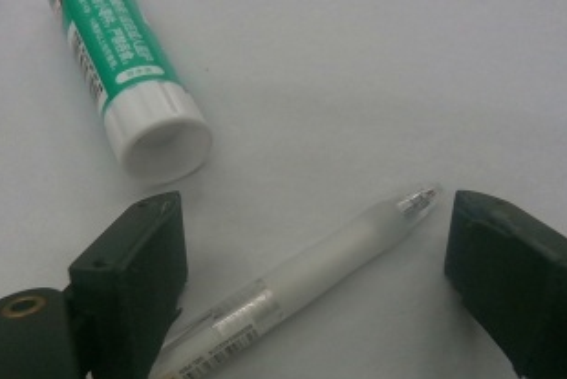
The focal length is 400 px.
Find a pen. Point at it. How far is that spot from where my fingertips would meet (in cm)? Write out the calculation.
Where the fingertips would meet: pixel (320, 242), depth ≈ 11.2 cm
Pen: pixel (236, 323), depth ≈ 9.2 cm
Forward = object depth - fingertip depth = 9.2 - 11.2 = -2.0 cm
Right of the fingertips ≈ -2.1 cm
Down from the fingertips ≈ 1.7 cm
Total distance = sqrt(forward^2 + right^2 + down^2) = sqrt((-2.0)^2 + (-2.1)^2 + 1.7^2) = 3.4 cm
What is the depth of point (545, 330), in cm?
6.6
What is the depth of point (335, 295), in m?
0.103
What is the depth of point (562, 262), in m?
0.063
